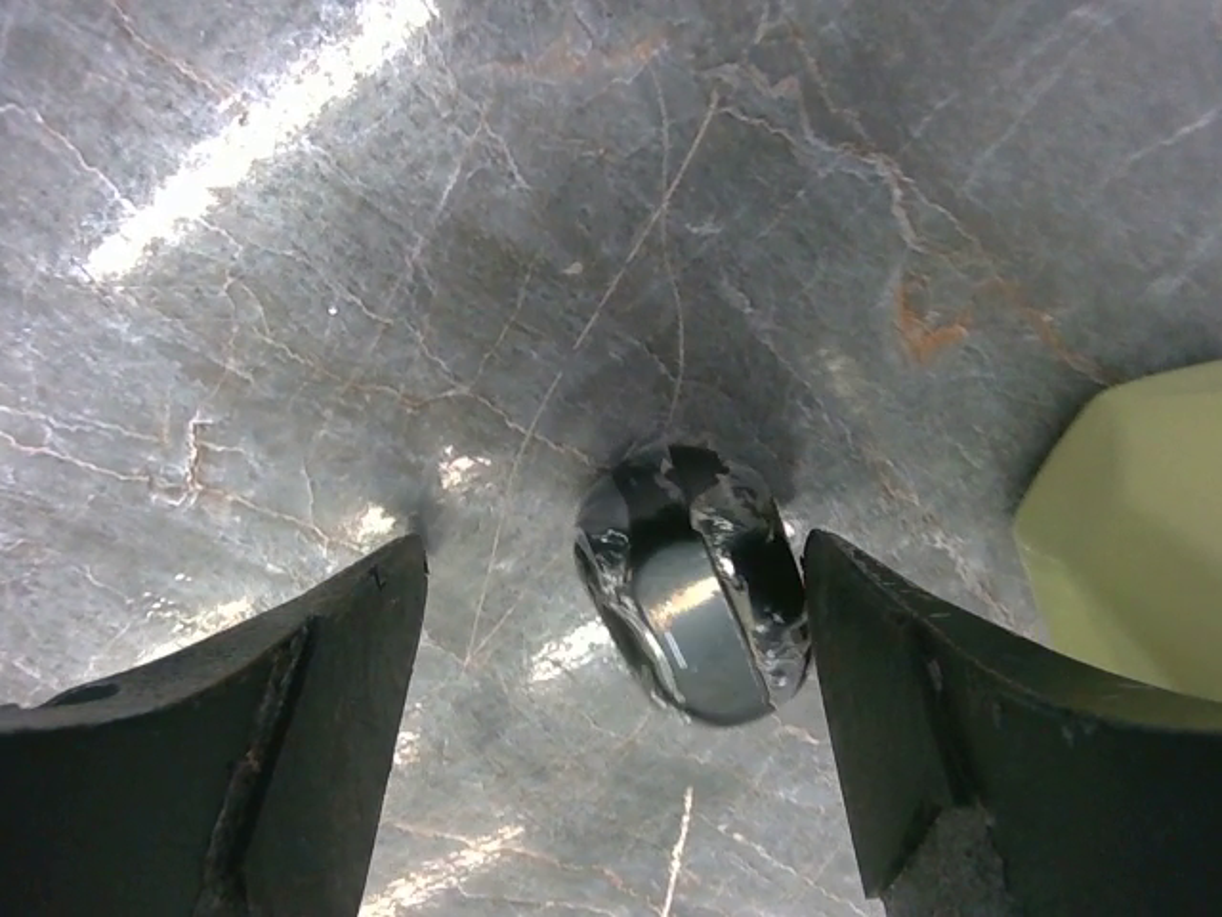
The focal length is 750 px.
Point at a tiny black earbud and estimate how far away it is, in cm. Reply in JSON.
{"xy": [684, 558], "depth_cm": 13.0}
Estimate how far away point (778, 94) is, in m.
0.119
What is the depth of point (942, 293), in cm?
13.8
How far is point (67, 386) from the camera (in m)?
0.131
